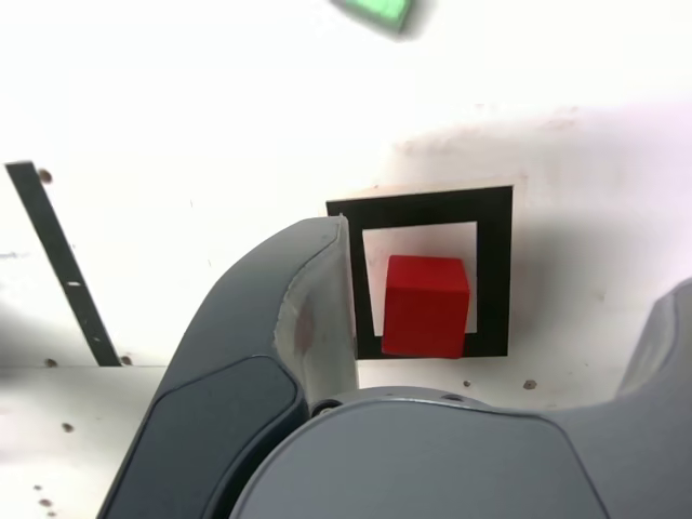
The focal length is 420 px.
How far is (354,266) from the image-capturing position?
0.804ft

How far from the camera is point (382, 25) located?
19.2 cm

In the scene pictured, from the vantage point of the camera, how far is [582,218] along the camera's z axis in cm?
21.5

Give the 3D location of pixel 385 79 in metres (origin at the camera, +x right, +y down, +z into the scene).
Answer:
(0.020, -0.086, 0.201)

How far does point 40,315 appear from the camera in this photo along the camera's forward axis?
29.6cm

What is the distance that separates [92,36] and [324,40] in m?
0.120

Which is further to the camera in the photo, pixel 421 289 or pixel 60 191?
pixel 60 191

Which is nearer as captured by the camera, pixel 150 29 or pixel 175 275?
pixel 150 29

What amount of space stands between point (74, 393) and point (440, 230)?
0.303 metres

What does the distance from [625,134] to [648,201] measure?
1.45 inches

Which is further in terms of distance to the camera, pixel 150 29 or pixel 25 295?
pixel 25 295

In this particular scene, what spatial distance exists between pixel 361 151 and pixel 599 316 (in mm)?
162

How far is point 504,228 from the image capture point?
22.3 centimetres

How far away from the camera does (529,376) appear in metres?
0.259

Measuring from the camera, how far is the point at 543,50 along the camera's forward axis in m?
0.187

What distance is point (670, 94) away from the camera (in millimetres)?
187

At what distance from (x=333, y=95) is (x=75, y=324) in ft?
0.788

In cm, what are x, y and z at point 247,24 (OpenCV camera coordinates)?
(-4.6, -11.2, 20.0)

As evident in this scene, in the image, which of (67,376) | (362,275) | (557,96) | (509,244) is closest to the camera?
(557,96)

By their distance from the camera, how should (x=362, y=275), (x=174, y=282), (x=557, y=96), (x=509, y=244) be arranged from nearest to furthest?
(x=557, y=96)
(x=509, y=244)
(x=362, y=275)
(x=174, y=282)

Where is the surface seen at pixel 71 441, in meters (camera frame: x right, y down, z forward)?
(-0.227, 0.153, 0.351)

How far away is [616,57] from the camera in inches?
7.24

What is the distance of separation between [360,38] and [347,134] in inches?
1.74
